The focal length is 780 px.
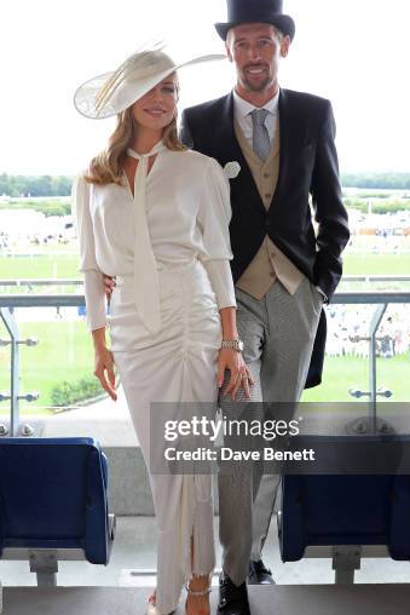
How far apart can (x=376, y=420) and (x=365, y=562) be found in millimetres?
530

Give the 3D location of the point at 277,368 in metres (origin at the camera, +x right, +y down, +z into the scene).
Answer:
(0.21, 0.18, 2.24)

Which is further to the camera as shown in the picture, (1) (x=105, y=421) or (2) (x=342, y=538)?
(1) (x=105, y=421)

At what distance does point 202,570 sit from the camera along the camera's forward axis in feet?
6.60

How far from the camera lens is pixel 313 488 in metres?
2.14

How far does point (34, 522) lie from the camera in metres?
2.16

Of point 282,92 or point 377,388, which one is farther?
point 377,388

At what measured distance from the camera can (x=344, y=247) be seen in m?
2.26

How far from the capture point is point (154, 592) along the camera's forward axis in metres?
2.14

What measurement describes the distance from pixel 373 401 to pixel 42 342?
128 centimetres

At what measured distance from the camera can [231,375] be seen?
198cm

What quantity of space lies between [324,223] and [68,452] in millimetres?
971

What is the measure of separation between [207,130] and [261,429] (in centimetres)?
85

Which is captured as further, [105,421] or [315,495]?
[105,421]

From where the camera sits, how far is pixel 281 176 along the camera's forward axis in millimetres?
2146

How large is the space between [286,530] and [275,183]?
0.97m

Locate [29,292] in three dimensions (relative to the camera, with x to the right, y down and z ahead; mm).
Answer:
(-631, -54, 2795)

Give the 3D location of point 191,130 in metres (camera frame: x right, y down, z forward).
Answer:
(-0.04, -0.50, 2.22)

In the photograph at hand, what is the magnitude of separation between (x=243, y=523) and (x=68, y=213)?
7.83ft

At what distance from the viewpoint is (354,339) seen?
293 centimetres

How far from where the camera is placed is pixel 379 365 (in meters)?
2.95
